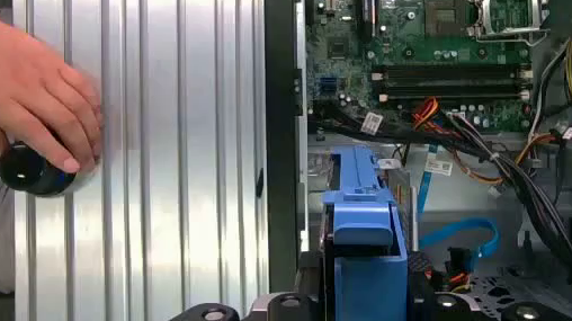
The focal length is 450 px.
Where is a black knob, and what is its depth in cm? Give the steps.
Pixel: (30, 169)
Endpoints: (23, 191), (43, 158)
Span in the image = √((43 − 23)² + (191 − 158)²) = 39 px
Actual span ≈ 3.4 cm
Depth = focal length × actual span ÷ span in the image = 450 × 3.4 ÷ 39 = 39.2 cm
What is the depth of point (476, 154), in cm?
39.7
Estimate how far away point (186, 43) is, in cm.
47.2
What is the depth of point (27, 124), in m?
0.401
